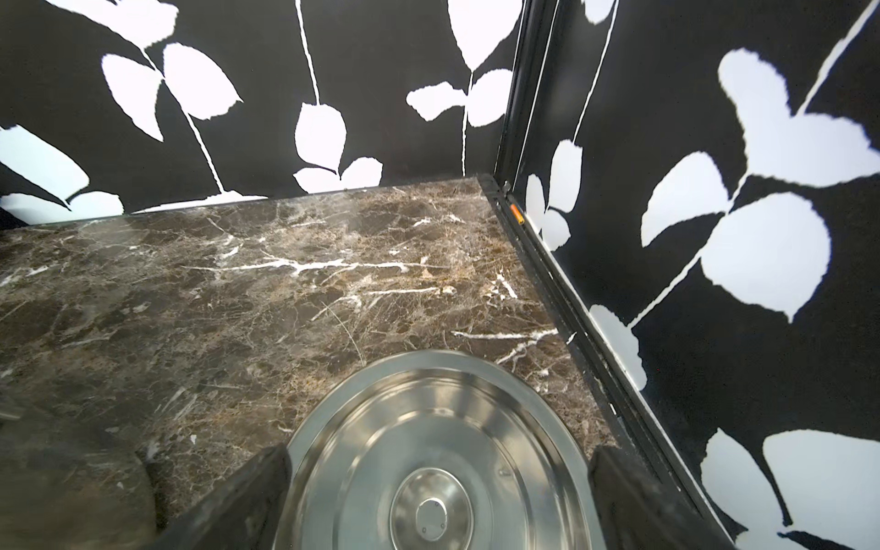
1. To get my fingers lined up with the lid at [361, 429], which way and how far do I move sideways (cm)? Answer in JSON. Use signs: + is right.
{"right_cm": -6.7}
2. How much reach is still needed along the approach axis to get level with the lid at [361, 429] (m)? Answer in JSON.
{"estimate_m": 0.125}
